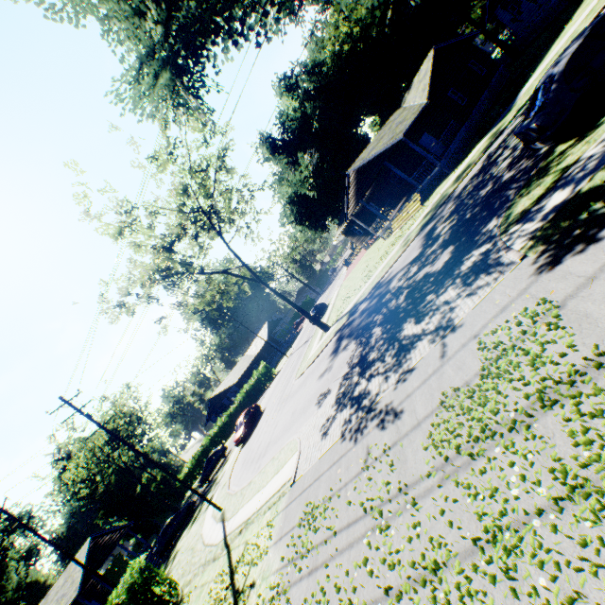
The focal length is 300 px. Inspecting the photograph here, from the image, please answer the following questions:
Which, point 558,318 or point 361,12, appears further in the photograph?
point 361,12

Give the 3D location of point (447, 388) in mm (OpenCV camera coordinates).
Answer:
(3043, 1814, 6344)

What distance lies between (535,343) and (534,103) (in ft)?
26.2

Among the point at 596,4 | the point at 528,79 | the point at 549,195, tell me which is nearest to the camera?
the point at 549,195

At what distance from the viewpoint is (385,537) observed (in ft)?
17.3

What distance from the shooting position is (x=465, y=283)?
8547 mm

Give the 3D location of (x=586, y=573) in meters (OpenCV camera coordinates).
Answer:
(2.61, 2.49, 2.78)

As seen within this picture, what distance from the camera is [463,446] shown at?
16.4 ft

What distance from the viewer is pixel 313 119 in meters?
37.1

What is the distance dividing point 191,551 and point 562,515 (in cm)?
2240

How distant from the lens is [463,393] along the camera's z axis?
5.72 m

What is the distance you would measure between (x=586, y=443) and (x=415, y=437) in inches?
127

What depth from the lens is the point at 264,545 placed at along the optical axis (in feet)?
31.3

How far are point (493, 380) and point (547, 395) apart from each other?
3.59 ft

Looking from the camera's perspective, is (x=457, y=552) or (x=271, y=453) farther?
(x=271, y=453)

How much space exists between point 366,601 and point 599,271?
20.9 ft

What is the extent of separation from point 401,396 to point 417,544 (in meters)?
3.60

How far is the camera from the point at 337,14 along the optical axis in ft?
104

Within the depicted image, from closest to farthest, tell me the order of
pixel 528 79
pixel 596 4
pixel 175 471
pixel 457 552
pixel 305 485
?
pixel 457 552
pixel 305 485
pixel 596 4
pixel 528 79
pixel 175 471

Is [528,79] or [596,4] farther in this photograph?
[528,79]

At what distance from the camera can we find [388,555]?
4.95 m

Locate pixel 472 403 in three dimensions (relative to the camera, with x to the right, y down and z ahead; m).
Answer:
(2.99, 1.78, 5.34)

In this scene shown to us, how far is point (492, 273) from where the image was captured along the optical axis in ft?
25.0
